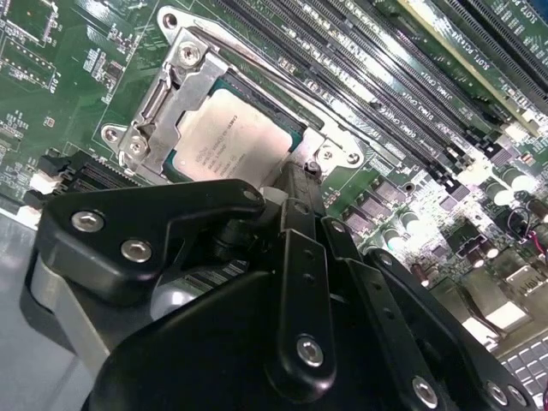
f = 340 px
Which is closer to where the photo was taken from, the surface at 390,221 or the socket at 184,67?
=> The socket at 184,67 is closer to the camera.
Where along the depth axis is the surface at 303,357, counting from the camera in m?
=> Roughly 0.063 m from the viewpoint.
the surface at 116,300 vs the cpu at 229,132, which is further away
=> My answer is the cpu at 229,132.
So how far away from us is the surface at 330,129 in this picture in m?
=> Looks like 0.148 m.
